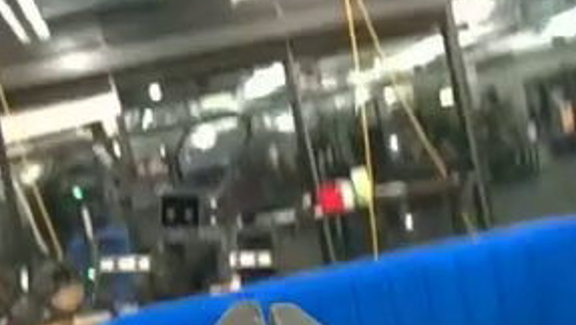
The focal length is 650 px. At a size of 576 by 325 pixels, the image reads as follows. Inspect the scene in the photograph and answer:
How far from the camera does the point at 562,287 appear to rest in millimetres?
594

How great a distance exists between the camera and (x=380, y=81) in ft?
17.526

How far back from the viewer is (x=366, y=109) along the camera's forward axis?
5297mm

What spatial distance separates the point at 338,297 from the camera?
1.868 ft

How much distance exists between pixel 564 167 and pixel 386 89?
1.513m

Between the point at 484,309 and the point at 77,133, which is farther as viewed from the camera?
the point at 77,133

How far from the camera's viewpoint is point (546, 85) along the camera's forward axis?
17.903 feet

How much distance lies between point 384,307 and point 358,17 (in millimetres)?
4996

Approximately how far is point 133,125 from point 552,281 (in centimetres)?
475.9

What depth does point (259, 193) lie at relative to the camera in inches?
201.10

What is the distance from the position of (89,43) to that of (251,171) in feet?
5.408

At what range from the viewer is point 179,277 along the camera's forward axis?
1.967ft

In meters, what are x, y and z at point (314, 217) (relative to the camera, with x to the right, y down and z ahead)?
(0.180, 0.418, 4.939)

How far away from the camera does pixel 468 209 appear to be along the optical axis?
17.188 feet

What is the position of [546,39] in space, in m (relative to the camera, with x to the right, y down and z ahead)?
(2.018, -0.958, 5.507)

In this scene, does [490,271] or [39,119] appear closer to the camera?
[490,271]

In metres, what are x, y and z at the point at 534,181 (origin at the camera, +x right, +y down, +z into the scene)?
(1.906, 0.163, 5.353)

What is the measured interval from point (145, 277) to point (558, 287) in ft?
1.224

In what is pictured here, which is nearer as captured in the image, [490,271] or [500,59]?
[490,271]

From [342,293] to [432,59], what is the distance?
5036mm

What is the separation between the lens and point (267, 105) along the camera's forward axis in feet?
17.140
